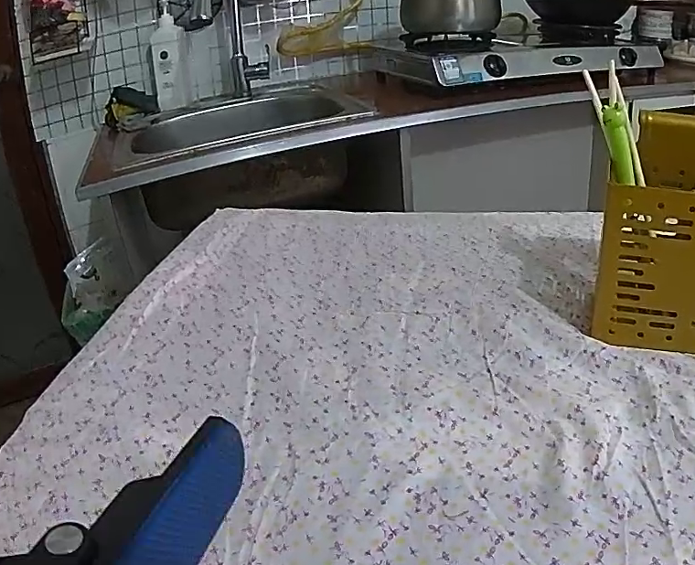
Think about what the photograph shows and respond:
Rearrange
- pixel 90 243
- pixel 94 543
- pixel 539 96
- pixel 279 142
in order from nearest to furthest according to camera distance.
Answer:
pixel 94 543, pixel 279 142, pixel 539 96, pixel 90 243

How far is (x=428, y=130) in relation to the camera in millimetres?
1110

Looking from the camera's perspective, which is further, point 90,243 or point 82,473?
point 90,243

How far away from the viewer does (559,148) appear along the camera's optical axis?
128.4 centimetres

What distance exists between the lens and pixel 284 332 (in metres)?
0.455

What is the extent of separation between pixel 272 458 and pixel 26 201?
1398 mm

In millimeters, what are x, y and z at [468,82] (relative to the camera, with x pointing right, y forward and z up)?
(243, 1114, 419)

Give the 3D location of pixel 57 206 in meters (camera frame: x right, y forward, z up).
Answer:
(-0.830, 1.436, 0.200)

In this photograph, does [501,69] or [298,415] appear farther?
[501,69]

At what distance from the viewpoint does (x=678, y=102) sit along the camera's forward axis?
1273 millimetres

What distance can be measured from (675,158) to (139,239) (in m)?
0.914

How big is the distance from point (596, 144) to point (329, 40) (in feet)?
2.550

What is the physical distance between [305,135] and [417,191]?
29.3 centimetres

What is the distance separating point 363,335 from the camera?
17.36 inches

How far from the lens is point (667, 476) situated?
10.99 inches

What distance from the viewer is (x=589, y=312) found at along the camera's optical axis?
0.428 m

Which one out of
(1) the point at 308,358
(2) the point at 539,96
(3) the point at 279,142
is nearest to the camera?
(1) the point at 308,358

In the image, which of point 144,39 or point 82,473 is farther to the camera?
point 144,39

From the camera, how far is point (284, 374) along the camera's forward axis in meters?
0.410

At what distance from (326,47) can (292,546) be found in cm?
142.5

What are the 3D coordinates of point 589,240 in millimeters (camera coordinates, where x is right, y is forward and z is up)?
(245, 539, 43)

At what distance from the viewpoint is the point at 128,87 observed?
1320mm

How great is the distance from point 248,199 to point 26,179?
76.7 cm
